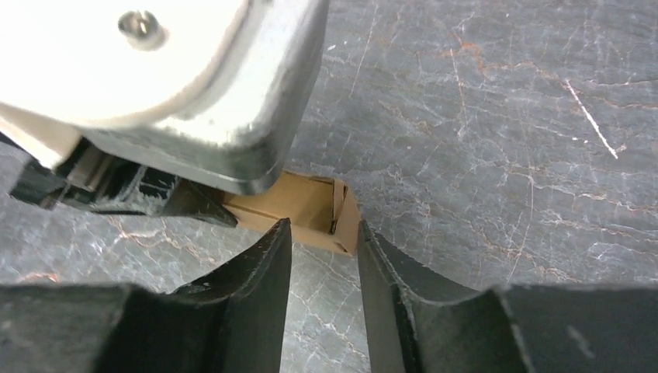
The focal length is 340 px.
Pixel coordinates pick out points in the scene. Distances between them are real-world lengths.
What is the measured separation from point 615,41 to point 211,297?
1.103 feet

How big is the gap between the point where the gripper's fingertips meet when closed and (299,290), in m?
0.101

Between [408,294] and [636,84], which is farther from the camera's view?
[636,84]

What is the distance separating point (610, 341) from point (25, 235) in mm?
391

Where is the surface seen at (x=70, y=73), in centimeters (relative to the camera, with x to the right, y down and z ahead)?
(-3.4, -1.5, 4.4)

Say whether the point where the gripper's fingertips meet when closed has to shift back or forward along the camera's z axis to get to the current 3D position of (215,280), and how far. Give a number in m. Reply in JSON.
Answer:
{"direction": "back", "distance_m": 0.069}

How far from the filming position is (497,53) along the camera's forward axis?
0.884ft

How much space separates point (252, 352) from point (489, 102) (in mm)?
253

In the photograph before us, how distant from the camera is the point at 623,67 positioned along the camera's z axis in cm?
24.7

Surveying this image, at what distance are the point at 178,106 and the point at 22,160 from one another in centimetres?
38.9

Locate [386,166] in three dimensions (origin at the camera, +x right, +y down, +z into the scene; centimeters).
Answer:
(4.5, -1.6, 25.3)

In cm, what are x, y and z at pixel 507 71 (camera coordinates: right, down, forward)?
(14.2, -9.2, 26.2)

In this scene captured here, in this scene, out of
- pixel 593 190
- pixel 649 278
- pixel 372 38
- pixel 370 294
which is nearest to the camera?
pixel 370 294

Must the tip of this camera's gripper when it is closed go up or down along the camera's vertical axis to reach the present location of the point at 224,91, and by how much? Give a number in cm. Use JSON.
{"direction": "up", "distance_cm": 3.1}

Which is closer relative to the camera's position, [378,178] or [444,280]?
[444,280]

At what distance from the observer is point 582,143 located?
0.233 metres

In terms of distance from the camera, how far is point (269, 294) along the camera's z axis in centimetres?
9.0

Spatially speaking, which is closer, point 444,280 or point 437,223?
point 444,280

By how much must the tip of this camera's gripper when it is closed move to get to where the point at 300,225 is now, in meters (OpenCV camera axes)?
(-0.011, 0.002, 0.014)

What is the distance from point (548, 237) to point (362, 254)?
0.530 feet

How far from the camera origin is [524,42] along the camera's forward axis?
0.269 m

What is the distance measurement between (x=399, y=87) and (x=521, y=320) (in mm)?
264

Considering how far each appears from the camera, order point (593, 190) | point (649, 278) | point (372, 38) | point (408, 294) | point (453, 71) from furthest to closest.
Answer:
point (372, 38), point (453, 71), point (593, 190), point (649, 278), point (408, 294)

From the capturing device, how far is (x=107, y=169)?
0.094m

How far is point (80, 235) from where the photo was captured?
281 millimetres

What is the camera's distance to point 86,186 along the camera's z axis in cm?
9.0

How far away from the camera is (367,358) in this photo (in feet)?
0.694
